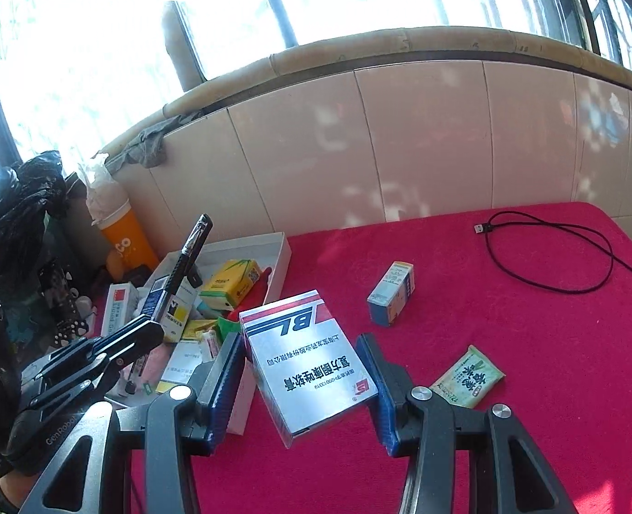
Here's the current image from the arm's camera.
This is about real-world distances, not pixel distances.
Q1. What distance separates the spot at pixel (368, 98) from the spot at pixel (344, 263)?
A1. Approximately 24.2 cm.

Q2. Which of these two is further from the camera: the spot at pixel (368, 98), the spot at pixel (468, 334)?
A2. The spot at pixel (368, 98) is deeper.

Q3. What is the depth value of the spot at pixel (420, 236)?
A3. 41.0 cm or so.

